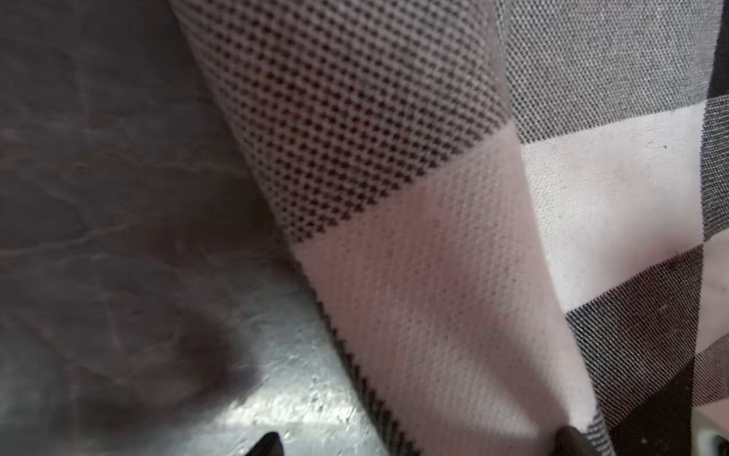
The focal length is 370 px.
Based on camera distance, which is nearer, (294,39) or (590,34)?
(294,39)

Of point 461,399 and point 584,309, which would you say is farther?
point 584,309

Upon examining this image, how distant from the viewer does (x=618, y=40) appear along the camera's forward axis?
131mm

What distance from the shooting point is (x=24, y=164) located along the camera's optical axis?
3.51 inches

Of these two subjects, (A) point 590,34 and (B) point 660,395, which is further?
(B) point 660,395

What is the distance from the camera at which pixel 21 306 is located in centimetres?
9.2

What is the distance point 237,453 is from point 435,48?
11.7 centimetres

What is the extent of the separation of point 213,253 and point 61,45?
50 millimetres

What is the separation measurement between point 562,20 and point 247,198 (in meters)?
0.116

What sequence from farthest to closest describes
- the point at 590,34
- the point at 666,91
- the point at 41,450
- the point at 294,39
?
1. the point at 666,91
2. the point at 590,34
3. the point at 41,450
4. the point at 294,39

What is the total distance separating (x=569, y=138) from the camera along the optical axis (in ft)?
0.430

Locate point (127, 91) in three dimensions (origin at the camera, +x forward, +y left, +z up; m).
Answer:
(0.093, 0.052, 0.029)

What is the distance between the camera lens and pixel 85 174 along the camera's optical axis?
93 mm

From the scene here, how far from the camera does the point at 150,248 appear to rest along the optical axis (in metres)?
0.099

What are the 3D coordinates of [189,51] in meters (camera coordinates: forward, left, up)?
(0.096, 0.041, 0.039)

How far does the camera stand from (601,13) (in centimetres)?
12.6

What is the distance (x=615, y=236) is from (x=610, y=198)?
0.056ft

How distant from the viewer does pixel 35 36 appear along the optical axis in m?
0.087

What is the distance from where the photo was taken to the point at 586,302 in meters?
0.149

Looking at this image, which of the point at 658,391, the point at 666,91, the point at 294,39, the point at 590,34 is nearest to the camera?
the point at 294,39

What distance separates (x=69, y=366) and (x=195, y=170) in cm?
5.1

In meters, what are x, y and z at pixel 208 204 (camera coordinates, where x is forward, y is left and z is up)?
(0.102, 0.039, 0.006)
